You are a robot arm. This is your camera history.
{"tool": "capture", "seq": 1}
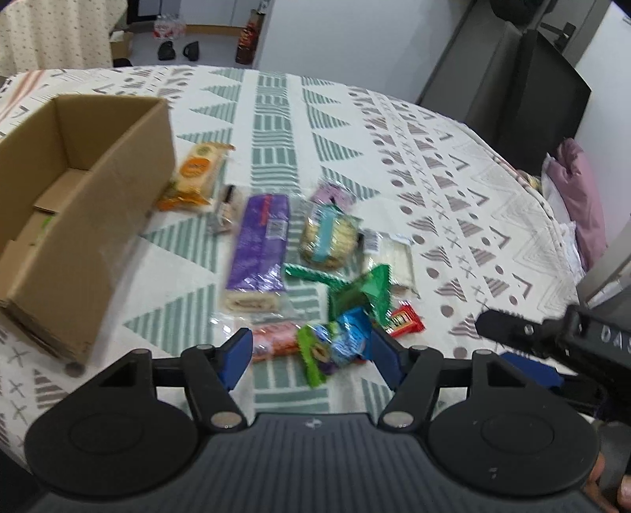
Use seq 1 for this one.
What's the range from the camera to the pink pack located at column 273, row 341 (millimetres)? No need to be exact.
196mm
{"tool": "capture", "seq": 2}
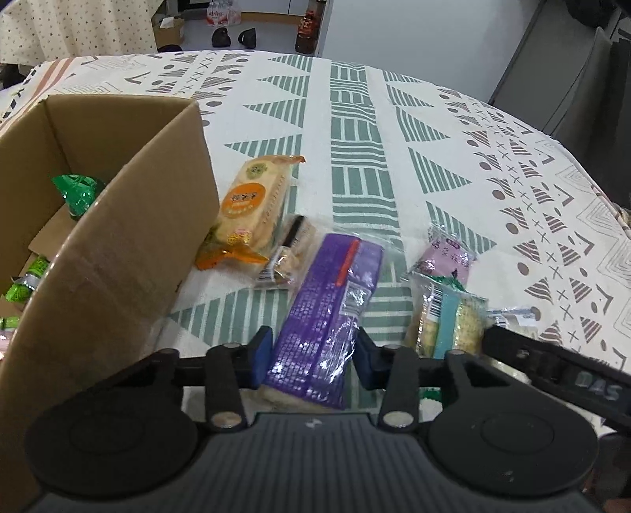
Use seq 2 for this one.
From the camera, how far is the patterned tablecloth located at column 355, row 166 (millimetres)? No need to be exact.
263mm
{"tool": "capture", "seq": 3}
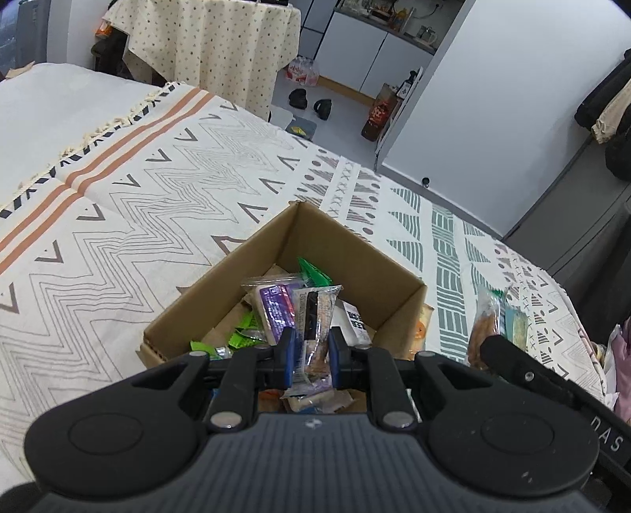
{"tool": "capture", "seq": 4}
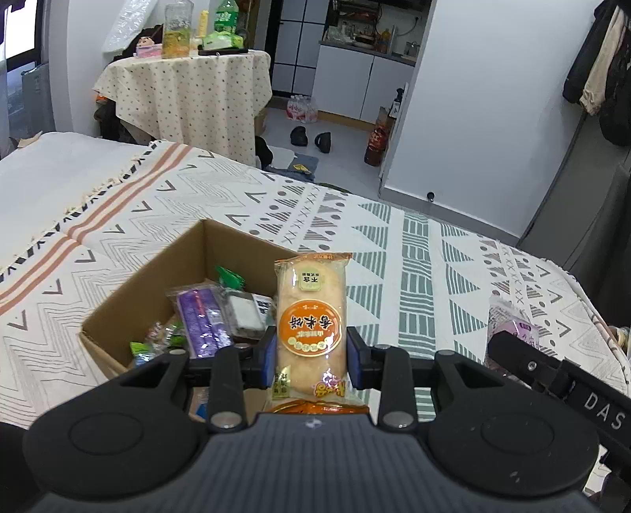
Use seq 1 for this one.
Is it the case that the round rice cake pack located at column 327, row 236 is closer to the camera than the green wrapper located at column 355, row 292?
No
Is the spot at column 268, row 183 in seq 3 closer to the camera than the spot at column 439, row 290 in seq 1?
No
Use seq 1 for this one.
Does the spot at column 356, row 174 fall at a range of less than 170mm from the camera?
No
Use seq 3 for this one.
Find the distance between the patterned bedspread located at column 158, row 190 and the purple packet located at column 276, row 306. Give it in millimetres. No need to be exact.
267mm
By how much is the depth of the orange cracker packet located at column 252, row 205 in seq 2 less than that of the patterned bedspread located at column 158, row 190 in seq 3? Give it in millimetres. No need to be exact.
183mm
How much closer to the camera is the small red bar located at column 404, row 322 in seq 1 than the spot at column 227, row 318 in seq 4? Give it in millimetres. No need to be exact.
54mm
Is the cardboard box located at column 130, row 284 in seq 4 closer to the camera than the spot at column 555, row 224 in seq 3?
Yes
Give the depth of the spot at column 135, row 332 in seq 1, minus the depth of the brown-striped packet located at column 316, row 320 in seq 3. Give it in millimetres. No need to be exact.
42mm
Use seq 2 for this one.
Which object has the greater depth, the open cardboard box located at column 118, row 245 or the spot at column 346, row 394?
The spot at column 346, row 394
